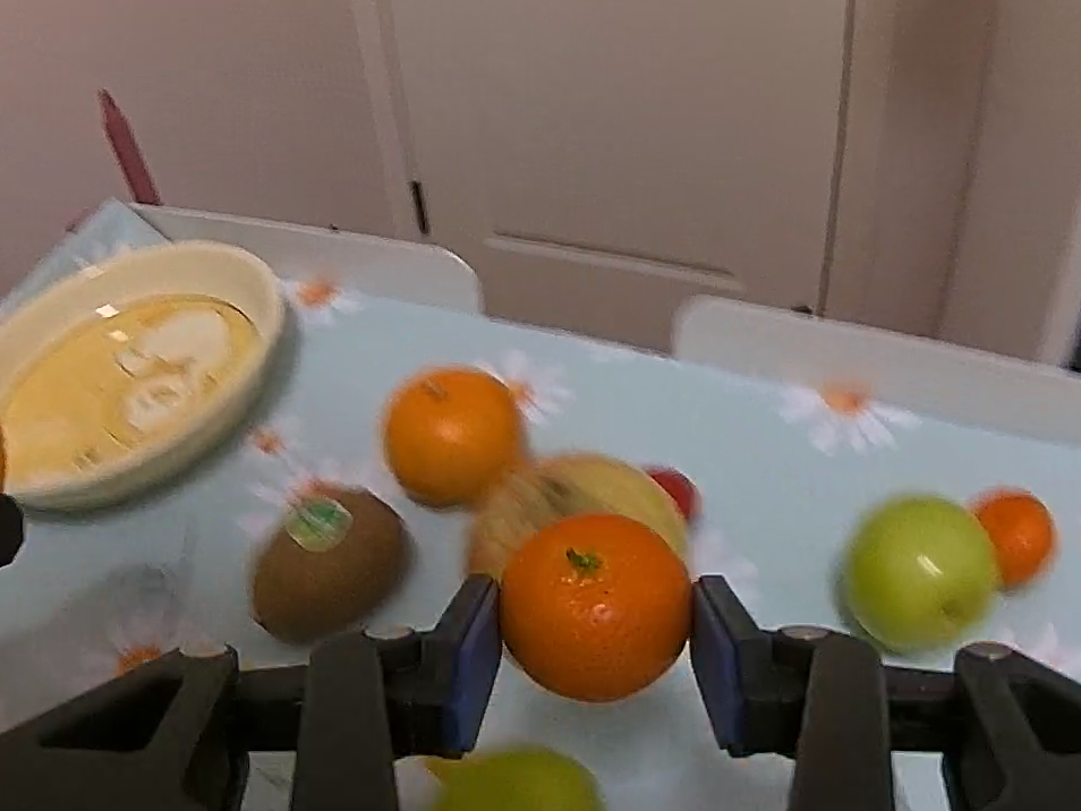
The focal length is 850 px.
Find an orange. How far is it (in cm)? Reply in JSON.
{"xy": [593, 590], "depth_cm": 13.1}
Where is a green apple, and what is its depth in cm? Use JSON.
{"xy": [920, 570], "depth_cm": 25.6}
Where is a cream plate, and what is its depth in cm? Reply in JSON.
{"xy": [115, 376], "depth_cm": 41.8}
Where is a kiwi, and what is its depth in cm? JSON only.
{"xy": [341, 549], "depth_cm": 28.7}
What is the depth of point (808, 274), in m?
1.361
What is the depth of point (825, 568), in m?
0.311
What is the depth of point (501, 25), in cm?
127.4
